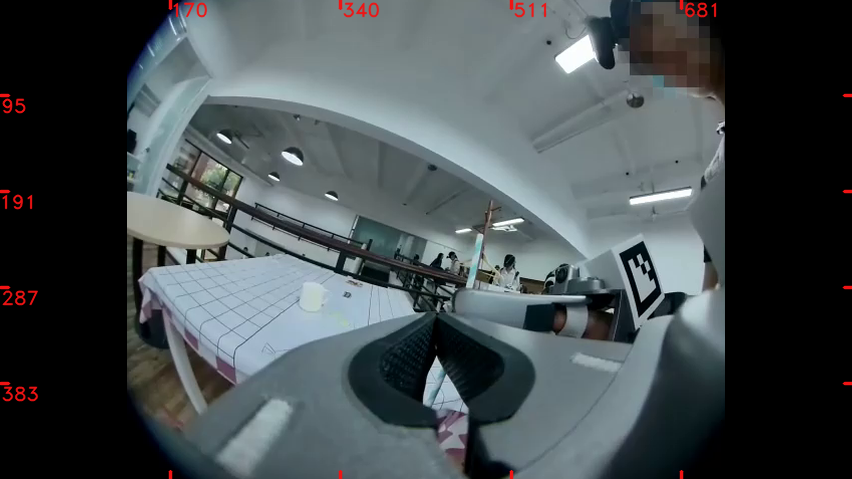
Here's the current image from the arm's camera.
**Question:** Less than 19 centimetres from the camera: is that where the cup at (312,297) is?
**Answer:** no

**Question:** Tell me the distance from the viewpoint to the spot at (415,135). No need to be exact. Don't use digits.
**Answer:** one hundred forty centimetres

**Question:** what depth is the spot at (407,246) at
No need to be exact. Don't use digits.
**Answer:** six hundred eleven centimetres

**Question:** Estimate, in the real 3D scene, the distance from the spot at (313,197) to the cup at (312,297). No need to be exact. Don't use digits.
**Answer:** six hundred seventy-one centimetres

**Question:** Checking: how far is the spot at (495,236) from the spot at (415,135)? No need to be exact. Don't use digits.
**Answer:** five hundred twenty centimetres

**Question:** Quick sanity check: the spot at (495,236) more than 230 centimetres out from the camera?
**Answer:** yes

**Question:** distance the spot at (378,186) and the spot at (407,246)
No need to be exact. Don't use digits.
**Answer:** two hundred seventy-one centimetres

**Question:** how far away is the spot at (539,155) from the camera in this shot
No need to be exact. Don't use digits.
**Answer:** two hundred eleven centimetres

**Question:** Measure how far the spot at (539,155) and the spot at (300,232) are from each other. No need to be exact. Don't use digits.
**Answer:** three hundred fifty-seven centimetres

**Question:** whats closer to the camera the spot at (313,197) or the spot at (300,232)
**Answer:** the spot at (300,232)

